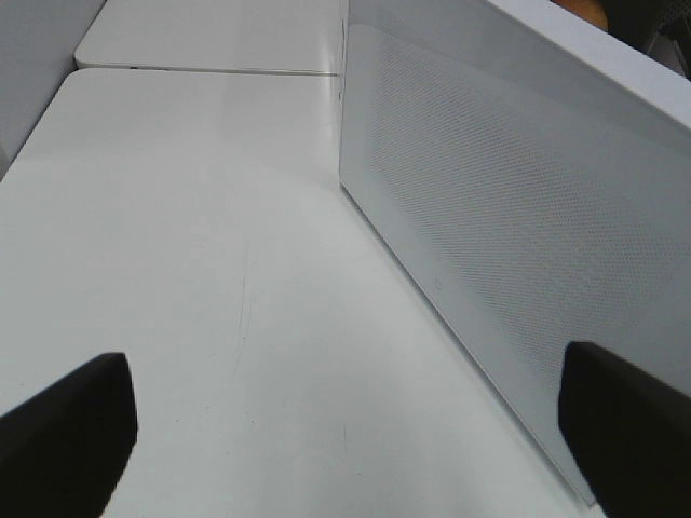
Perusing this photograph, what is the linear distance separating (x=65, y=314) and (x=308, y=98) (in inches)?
14.47

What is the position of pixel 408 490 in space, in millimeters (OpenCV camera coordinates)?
(43, 169, 356)

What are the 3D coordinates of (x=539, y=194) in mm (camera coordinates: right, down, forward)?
(106, -22, 290)

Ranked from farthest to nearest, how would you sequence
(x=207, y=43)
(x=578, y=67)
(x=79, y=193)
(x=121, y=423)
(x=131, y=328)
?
(x=207, y=43) > (x=79, y=193) > (x=131, y=328) > (x=578, y=67) > (x=121, y=423)

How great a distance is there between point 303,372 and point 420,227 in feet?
0.478

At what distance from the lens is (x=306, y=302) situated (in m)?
0.453

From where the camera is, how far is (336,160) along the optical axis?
0.579m

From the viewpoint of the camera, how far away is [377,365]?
1.365ft

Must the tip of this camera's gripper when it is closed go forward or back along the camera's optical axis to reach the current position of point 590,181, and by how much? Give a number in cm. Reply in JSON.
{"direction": "forward", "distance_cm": 13.5}

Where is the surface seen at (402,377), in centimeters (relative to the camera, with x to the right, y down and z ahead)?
(4.5, 10.9, 41.0)

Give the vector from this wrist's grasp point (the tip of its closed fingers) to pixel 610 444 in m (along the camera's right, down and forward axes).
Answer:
(0.050, 0.008, -0.019)

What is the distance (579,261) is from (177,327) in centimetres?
30.4

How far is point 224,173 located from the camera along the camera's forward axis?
557 millimetres

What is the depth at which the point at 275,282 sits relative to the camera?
1.527 ft

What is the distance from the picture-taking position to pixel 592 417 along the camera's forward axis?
107mm

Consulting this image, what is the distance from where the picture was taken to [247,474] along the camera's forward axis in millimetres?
358

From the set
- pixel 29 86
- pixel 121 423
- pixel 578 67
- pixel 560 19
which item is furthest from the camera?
pixel 29 86

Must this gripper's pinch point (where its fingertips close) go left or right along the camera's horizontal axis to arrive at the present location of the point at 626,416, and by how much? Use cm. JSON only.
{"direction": "right", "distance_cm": 5.0}

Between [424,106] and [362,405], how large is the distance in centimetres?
21.9

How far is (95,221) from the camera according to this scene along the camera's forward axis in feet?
1.656

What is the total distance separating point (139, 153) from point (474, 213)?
384mm

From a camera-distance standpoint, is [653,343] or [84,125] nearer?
[653,343]

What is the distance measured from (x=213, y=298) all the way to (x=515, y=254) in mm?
252

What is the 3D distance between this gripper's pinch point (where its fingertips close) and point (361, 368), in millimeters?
302

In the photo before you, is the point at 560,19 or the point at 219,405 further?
the point at 219,405

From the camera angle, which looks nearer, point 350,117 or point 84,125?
point 350,117

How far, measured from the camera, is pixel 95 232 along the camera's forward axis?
49.5cm
